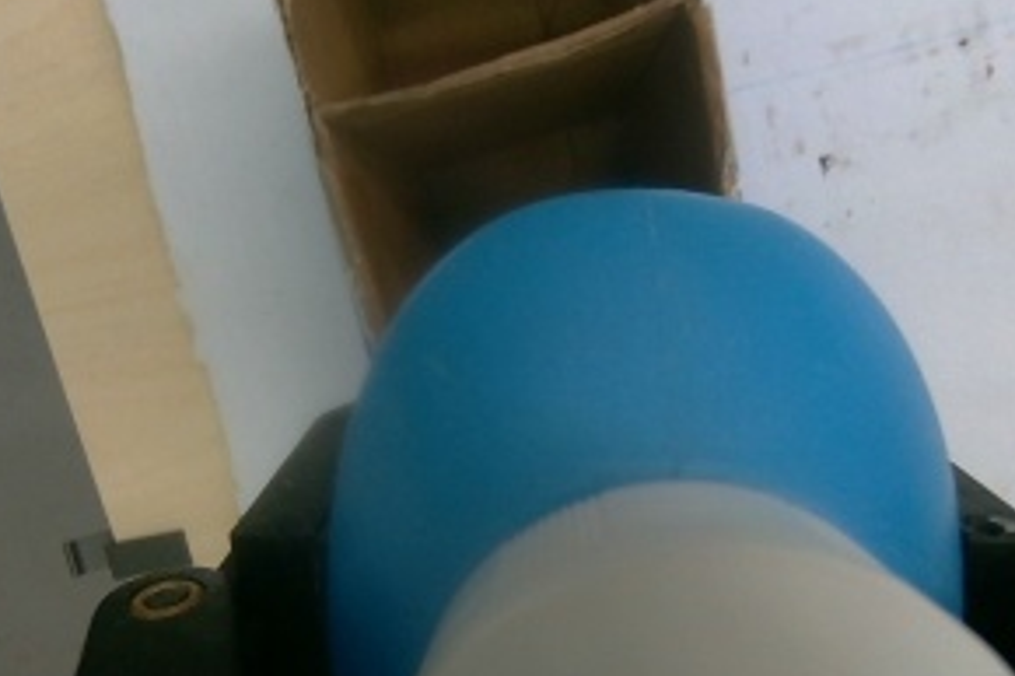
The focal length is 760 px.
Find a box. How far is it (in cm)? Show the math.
Location: (523, 57)
Edges: (321, 157), (716, 62)
Apparent size = √((716 - 321)² + (157 - 62)²) = 406 px
True size ≈ 9.8 cm
Depth = focal length · true size / apparent size = 760 · 9.8 / 406 = 18.3 cm
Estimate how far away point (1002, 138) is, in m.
0.335
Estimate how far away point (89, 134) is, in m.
0.365
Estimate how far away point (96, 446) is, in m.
0.396
